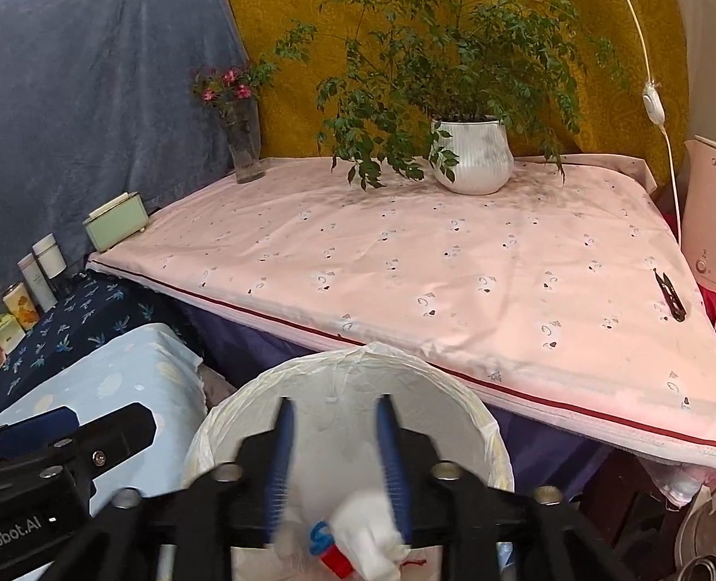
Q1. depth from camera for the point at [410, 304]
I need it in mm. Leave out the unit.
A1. 335

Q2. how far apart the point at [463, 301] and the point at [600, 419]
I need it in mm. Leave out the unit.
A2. 175

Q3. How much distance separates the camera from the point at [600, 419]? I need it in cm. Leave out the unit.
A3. 19.8

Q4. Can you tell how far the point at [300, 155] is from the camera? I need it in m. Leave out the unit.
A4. 1.124

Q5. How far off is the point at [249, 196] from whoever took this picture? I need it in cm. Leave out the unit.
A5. 84.7

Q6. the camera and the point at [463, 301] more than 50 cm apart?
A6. no

